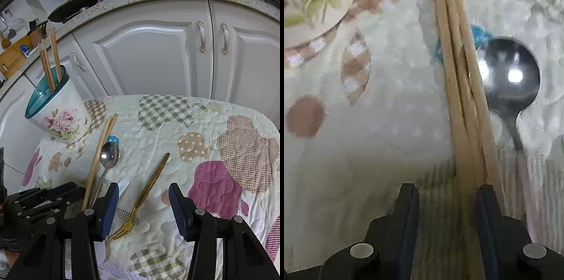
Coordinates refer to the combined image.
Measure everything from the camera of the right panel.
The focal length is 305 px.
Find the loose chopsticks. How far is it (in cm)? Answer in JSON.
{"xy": [462, 77], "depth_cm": 15.0}
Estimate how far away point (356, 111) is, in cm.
14.0
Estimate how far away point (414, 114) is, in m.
0.145
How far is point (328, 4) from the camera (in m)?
0.138
